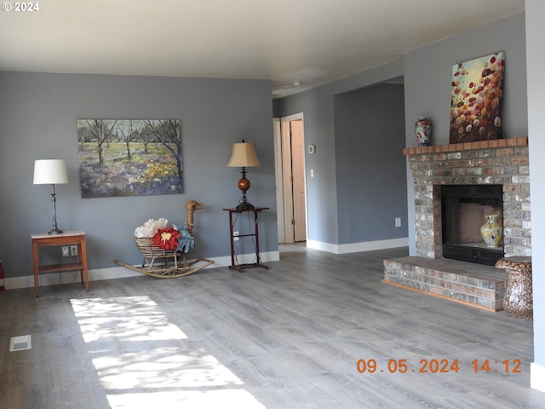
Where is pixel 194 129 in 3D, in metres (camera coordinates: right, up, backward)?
(-0.95, 0.92, -6.75)

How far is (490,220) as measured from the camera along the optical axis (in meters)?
4.98

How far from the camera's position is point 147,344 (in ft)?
12.3

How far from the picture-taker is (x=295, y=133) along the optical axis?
8.99 metres

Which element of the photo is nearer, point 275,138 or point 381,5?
point 381,5

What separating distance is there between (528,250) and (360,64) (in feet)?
9.77

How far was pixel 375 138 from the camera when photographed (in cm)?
782

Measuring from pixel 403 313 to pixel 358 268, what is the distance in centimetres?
211

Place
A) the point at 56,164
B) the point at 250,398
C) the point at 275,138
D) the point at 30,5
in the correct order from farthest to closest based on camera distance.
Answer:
the point at 275,138 > the point at 56,164 > the point at 30,5 > the point at 250,398

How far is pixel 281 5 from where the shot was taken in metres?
4.02

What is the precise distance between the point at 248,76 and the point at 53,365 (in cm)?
444

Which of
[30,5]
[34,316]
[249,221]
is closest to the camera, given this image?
[30,5]

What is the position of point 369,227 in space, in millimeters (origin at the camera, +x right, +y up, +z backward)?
(1363, -330, -7809)

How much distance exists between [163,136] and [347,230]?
283 centimetres

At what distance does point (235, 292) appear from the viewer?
5.34 metres

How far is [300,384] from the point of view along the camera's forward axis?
291 cm

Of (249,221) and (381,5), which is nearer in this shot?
(381,5)

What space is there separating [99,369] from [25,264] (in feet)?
10.4

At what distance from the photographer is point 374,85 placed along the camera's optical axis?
6793 millimetres

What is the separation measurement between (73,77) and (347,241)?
4051 millimetres

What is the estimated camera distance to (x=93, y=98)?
625 cm

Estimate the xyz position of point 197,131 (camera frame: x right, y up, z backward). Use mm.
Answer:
(-920, 889, -6762)

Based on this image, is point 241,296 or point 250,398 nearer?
point 250,398
